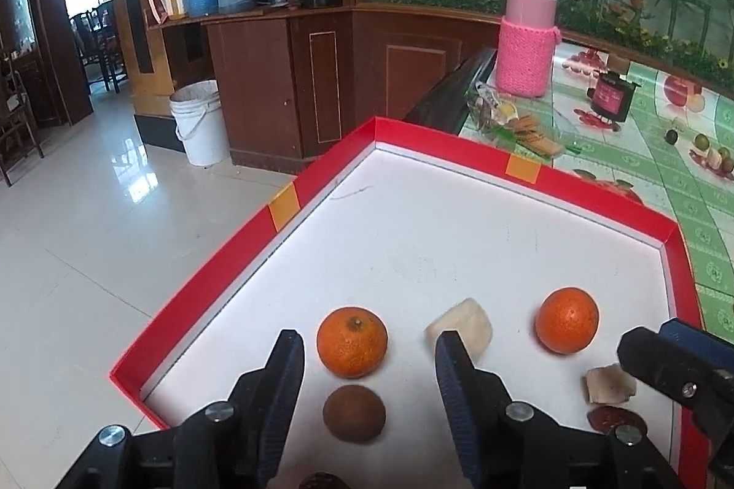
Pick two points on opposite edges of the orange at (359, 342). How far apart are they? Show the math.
Real size ≈ 2.9 cm
Edge pixels: (316, 342), (387, 342)
Size in pixels = 387 - 316 = 71 px
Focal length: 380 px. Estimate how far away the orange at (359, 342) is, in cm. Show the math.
Depth = focal length * real size / size in pixels = 380 * 2.9 / 71 = 15.5 cm
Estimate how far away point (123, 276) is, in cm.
118.7
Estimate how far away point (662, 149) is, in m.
0.369
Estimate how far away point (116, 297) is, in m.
1.109
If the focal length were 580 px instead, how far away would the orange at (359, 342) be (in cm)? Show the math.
Depth = focal length * real size / size in pixels = 580 * 2.9 / 71 = 23.7 cm
